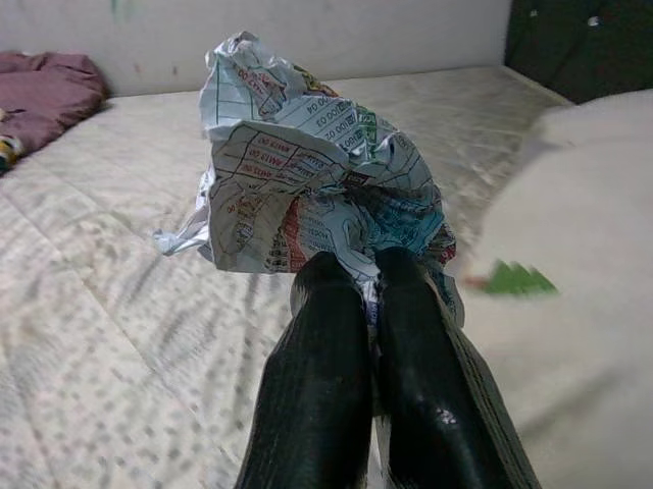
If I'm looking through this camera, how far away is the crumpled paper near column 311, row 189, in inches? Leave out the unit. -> 4.1
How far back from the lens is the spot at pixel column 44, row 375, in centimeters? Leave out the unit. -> 38.9
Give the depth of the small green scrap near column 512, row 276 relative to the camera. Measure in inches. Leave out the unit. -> 10.4
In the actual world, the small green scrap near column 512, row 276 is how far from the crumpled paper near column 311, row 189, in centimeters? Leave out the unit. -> 20.4
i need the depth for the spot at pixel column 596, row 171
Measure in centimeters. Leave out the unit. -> 31.9
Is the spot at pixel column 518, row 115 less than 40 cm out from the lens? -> No.
